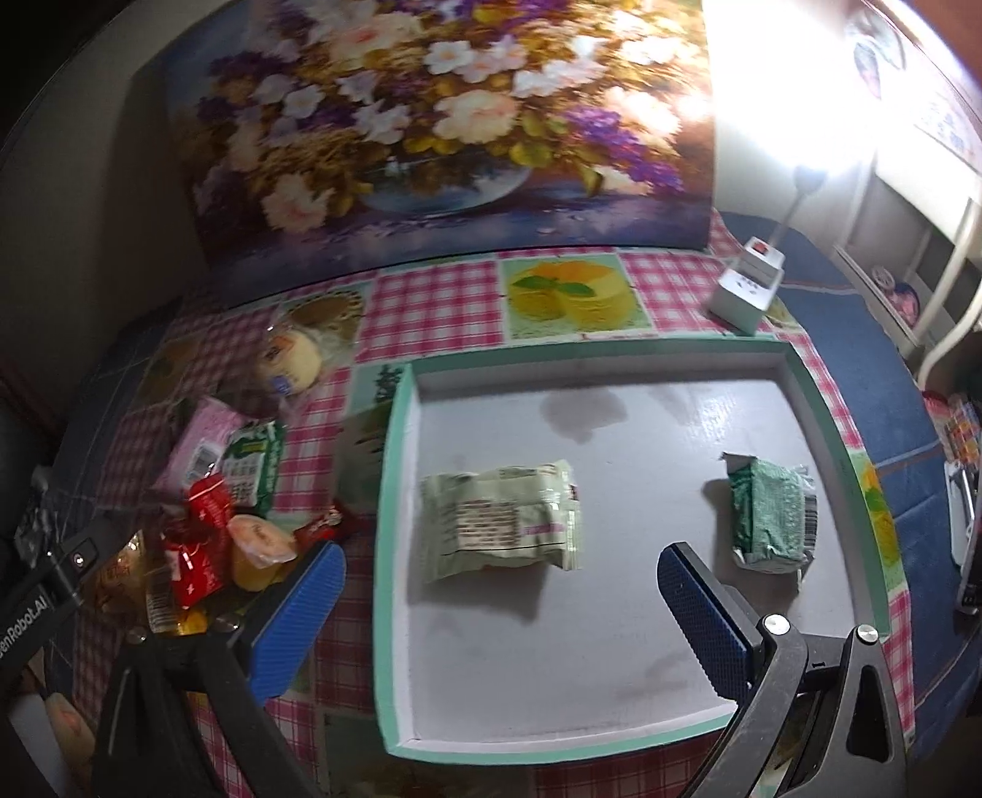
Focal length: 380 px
* **true distance the small red candy at (326, 526) to the pink packet at (202, 434):** 13 centimeters
* **true distance the dark green packet at (769, 516) to the white power strip at (747, 290):** 20 centimeters
* **true distance the small jelly cup at (261, 539) to the red wrapper at (198, 546):** 4 centimeters
* **true distance the flower painting at (428, 122) to the green-and-white packet at (251, 460):** 33 centimeters
* **true distance the pale green packet at (504, 523) to the green-rimmed tray at (392, 467):** 7 centimeters
* **range to the small jelly cup at (261, 539):** 19 centimeters
* **the pale green packet at (504, 523) measured width:** 5 centimeters
